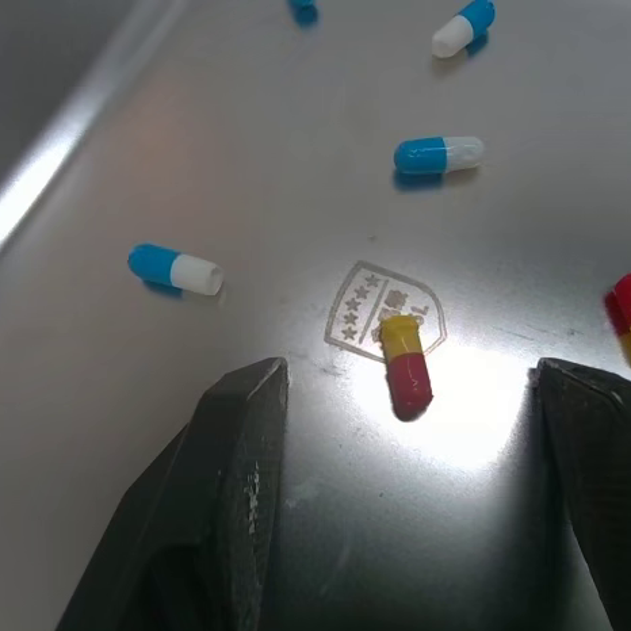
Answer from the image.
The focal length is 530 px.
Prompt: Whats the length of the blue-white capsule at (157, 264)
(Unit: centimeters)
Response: Around 1.9 centimeters, longest side.

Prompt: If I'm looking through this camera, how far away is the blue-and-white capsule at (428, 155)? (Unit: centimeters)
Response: It's roughly 11.9 centimeters from the lens.

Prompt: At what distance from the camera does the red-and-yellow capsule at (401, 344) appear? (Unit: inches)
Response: Depth: 4.2 inches.

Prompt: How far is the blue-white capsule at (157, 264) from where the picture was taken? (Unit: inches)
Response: Around 4.2 inches.

